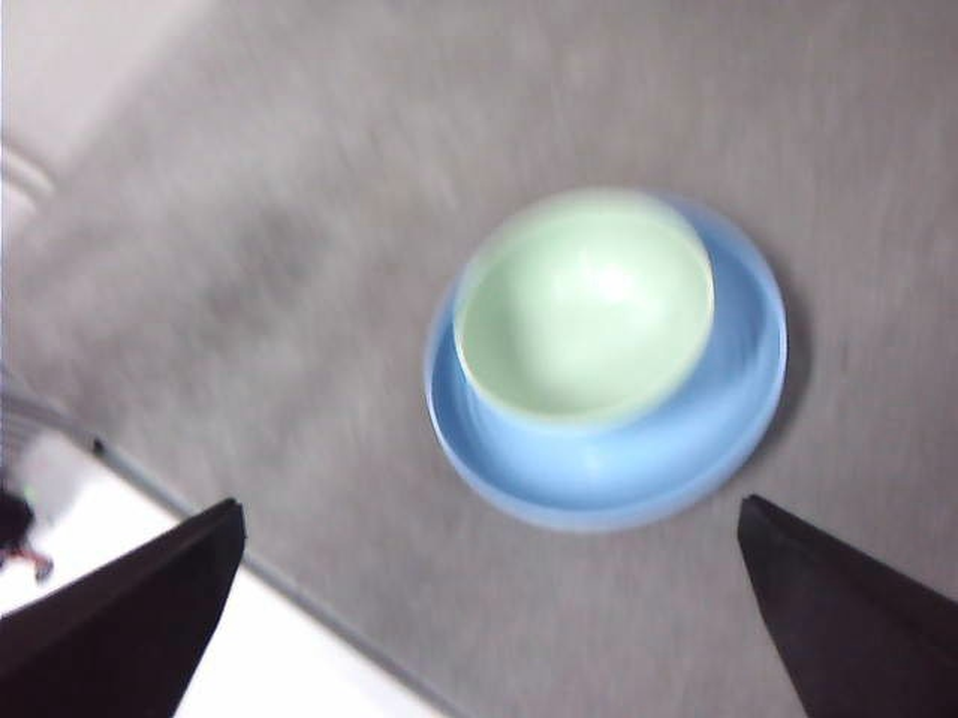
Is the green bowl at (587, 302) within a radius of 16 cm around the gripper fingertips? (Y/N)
N.
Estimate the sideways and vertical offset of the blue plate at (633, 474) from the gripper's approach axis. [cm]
Right by 7.5 cm, down by 11.4 cm.
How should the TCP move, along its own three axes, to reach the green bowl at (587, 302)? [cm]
Right by 5.7 cm, down by 4.2 cm, forward by 27.9 cm.
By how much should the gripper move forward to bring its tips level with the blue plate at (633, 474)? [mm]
Around 204 mm.
